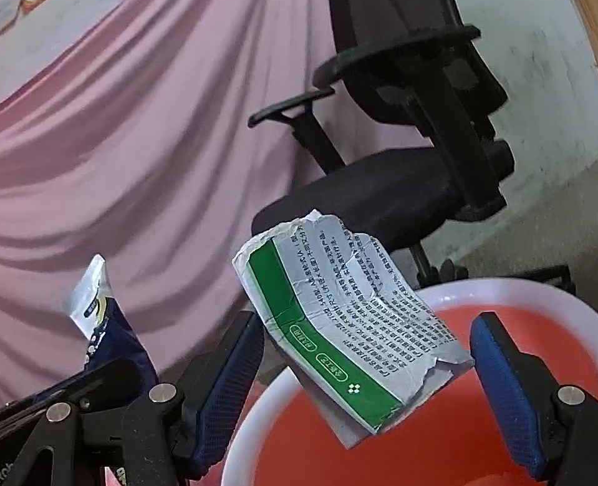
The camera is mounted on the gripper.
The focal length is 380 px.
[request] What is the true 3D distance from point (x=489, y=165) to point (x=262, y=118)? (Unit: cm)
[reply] They're about 56.4 centimetres apart.
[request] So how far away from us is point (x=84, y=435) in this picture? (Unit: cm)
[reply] It's about 7.1 centimetres away.
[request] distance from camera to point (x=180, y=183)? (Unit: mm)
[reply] The camera is 992 millimetres from point (x=180, y=183).
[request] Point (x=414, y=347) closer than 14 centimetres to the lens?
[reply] Yes.
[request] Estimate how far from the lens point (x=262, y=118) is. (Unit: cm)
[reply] Roughly 86.2 centimetres from the viewpoint.
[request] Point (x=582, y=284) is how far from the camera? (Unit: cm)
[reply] Somewhere near 79.9 centimetres.
